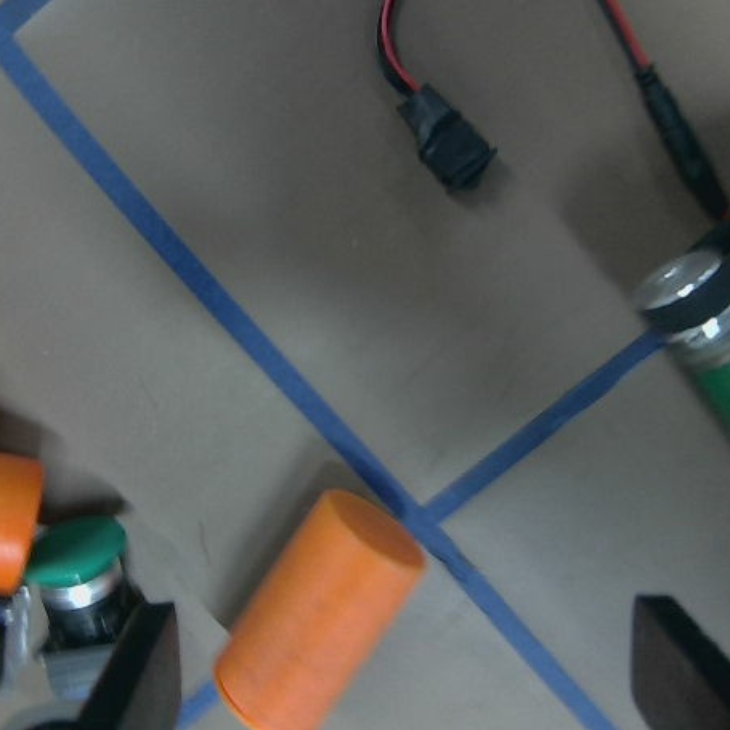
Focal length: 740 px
Prompt: If I wanted my jaws lined up with the green button at pixel [82, 547], how far would I slide sideways?
A. left: 0.11 m
B. right: 0.11 m
Response: A

